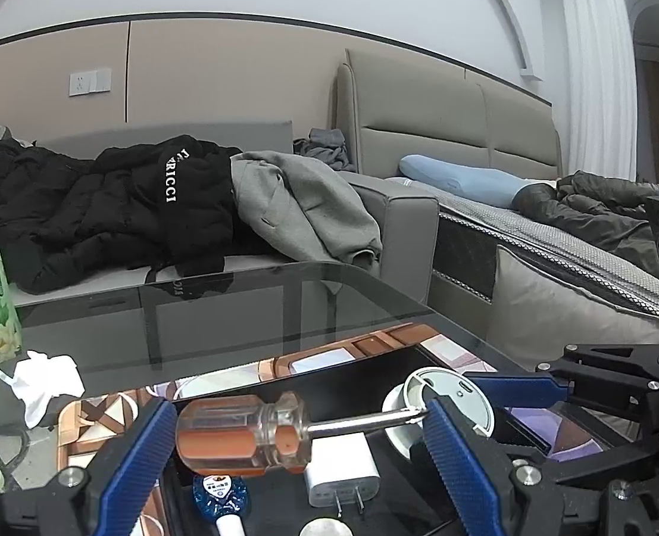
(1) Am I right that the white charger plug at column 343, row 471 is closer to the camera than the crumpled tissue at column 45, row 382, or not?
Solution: yes
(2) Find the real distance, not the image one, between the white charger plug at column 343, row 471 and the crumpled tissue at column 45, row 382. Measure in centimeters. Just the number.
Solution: 26.7
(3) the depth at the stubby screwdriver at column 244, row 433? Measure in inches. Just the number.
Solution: 3.9
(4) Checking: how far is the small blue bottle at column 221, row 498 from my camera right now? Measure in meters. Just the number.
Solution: 0.167
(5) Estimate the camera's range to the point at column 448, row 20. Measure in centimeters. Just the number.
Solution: 167.5
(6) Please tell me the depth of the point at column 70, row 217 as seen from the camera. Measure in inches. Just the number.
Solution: 26.8
